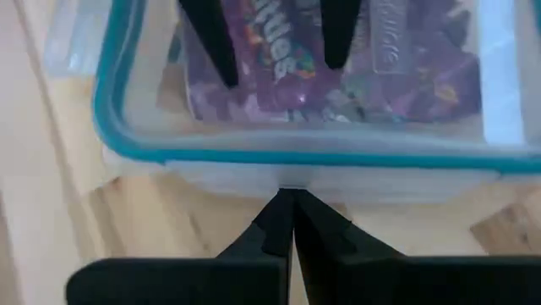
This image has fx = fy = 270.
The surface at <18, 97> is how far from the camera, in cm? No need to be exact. 18
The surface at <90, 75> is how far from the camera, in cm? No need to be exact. 18
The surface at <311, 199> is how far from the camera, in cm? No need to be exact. 9
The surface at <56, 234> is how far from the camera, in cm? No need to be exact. 15
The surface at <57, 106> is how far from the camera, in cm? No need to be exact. 18
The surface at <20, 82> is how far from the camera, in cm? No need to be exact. 18
